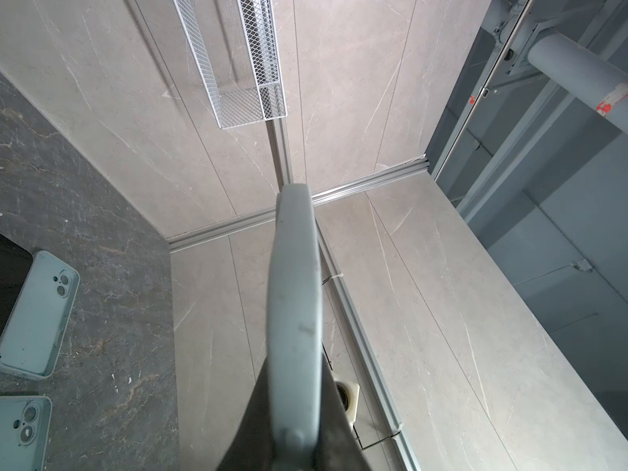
The camera's distance to the pale blue case located at (x=28, y=350) comes out to 32.1 cm.
From one end to the other, the pale blue case located at (x=28, y=350) is roughly 15.4 cm.
The span of the pale blue case located at (x=28, y=350) from edge to edge is 7.0 cm.
